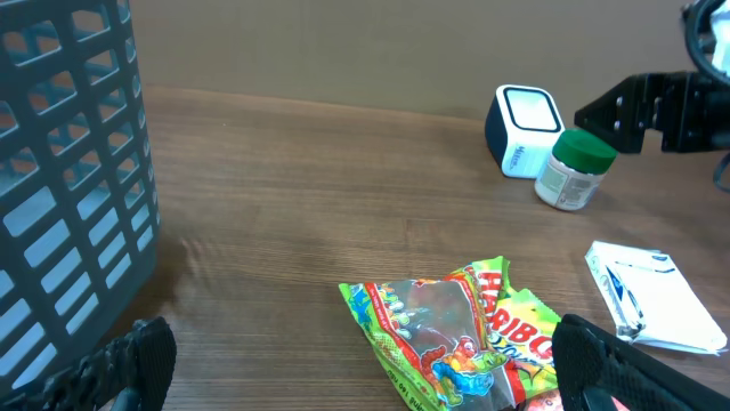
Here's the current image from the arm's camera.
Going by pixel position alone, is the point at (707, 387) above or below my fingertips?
below
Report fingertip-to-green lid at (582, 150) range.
42.3 cm
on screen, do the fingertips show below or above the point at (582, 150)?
below
